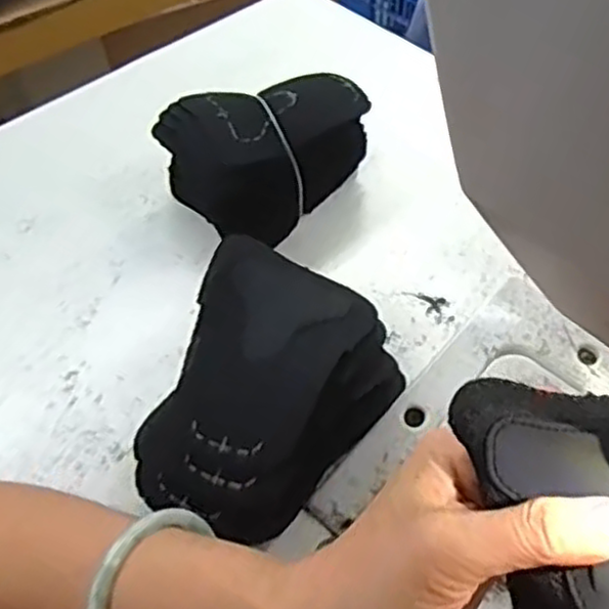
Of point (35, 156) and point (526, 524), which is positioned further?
point (35, 156)

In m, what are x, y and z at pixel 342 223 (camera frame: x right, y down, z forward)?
(0.030, -0.063, 0.551)

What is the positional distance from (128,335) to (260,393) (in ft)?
0.43

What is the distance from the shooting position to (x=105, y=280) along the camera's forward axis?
1.717 feet

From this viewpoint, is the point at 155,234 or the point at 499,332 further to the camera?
the point at 155,234

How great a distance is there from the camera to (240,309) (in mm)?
429

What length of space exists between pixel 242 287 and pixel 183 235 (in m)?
0.13

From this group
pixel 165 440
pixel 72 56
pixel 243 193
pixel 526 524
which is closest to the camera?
pixel 526 524

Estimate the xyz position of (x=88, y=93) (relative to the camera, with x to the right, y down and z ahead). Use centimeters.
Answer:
(-18.3, -18.3, 63.5)

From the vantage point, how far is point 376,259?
53.0cm

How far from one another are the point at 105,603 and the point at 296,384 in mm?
142

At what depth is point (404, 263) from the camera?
527 mm

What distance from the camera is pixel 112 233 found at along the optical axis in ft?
1.79

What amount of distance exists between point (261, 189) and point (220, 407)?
0.16 metres

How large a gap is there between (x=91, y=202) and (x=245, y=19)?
0.25 m

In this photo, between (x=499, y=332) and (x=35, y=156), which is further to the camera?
(x=35, y=156)

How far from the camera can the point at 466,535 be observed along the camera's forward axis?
22.5 centimetres

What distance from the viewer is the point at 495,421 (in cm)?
24.2

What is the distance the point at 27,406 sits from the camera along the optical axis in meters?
0.47

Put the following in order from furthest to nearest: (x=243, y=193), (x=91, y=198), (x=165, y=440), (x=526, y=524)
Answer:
(x=91, y=198) → (x=243, y=193) → (x=165, y=440) → (x=526, y=524)

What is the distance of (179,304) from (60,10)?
38.1 centimetres

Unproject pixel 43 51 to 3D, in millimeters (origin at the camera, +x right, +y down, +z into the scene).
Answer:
(-259, -256, 740)

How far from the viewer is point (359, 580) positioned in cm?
24.1
